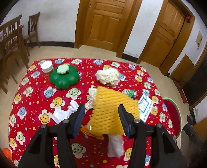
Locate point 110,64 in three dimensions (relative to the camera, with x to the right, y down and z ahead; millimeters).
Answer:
(34, -87, 322)

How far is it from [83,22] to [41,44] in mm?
1171

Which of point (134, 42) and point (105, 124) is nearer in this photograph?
point (105, 124)

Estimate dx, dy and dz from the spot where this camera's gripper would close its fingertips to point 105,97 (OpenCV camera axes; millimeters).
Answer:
(5, -16, -2)

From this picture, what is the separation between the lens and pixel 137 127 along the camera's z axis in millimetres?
64

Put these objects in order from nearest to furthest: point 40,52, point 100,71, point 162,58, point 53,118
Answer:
1. point 53,118
2. point 100,71
3. point 40,52
4. point 162,58

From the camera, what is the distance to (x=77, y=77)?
0.225m

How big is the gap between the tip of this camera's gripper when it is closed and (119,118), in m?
0.036

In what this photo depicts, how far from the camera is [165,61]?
1.532 m

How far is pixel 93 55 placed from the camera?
1.395m

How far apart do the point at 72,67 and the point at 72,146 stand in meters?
0.220

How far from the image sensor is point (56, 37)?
1.240 m

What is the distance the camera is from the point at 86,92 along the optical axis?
0.217 metres

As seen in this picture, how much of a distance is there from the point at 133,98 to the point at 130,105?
0.084 metres

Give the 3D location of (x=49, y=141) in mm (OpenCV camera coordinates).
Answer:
(-50, 53, 49)

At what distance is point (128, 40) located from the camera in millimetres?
1214

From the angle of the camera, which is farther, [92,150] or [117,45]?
[117,45]

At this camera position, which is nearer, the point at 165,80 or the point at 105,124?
the point at 105,124

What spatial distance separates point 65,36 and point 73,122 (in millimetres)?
1703

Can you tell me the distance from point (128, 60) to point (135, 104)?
154.9cm

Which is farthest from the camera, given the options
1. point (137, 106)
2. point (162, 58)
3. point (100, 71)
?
point (162, 58)

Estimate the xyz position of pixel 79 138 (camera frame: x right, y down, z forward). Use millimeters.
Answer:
(-48, 114, 137)

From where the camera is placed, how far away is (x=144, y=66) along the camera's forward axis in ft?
5.216

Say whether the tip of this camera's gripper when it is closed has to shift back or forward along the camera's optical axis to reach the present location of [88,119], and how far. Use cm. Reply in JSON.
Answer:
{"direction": "forward", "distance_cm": 3.9}

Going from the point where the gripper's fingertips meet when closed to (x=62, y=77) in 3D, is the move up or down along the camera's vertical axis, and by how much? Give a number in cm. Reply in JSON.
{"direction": "up", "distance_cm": 5.6}

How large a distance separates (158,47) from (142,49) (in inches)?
22.29

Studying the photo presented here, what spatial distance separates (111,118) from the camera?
0.396 ft
